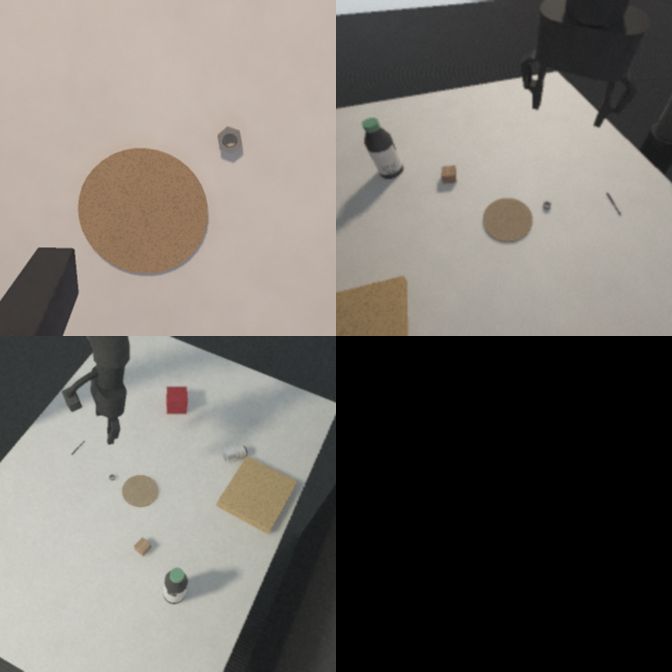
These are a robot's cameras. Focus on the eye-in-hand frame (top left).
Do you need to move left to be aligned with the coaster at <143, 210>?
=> yes
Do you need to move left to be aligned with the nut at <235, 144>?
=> no
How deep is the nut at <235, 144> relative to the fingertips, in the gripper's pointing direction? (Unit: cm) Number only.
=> 21.0
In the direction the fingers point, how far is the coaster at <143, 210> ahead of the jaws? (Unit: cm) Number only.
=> 20.8
